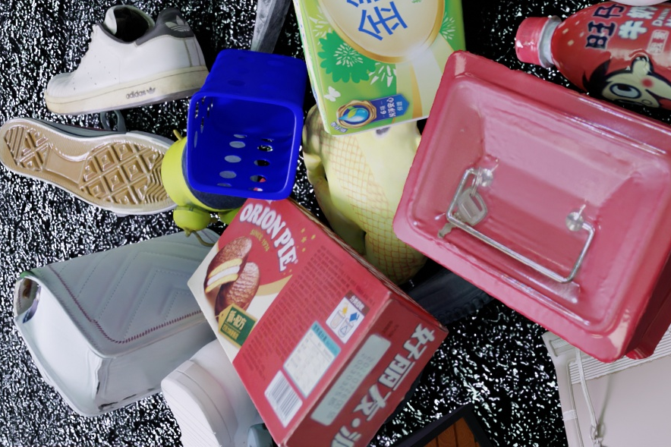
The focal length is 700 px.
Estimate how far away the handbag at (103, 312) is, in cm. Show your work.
Edges: (17, 330), (213, 331)
Actual span across the view ≈ 18.4 cm
Apparent span = √((213 - 17)² + (331 - 330)²) = 196 px
Depth = focal length × actual span / apparent span = 700 × 18.4 / 196 = 65.7 cm
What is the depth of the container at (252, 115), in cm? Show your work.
Edges: (245, 50), (245, 199)
Actual span across the view ≈ 12.2 cm
Apparent span = 199 - 50 = 149 px
Depth = focal length × actual span / apparent span = 700 × 12.2 / 149 = 57.3 cm
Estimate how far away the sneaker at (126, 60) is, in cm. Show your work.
Edges: (44, 93), (208, 69)
Actual span across the view ≈ 17.3 cm
Apparent span = √((208 - 44)² + (93 - 69)²) = 166 px
Depth = focal length × actual span / apparent span = 700 × 17.3 / 166 = 73.0 cm
